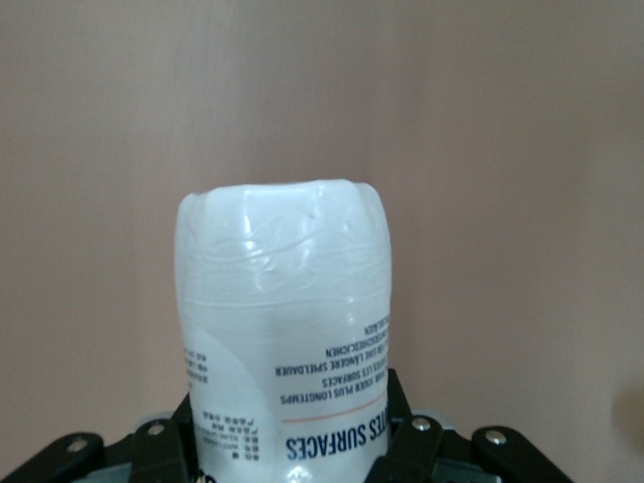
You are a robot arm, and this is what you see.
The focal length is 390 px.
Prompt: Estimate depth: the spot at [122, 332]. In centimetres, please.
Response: approx. 24.8cm

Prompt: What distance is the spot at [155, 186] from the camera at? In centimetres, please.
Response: approx. 23.8cm

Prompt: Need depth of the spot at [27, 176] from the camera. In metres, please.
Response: approx. 0.227m

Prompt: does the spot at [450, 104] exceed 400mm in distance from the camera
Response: no

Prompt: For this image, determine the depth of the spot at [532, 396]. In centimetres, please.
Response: approx. 29.8cm

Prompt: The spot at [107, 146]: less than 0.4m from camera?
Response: yes

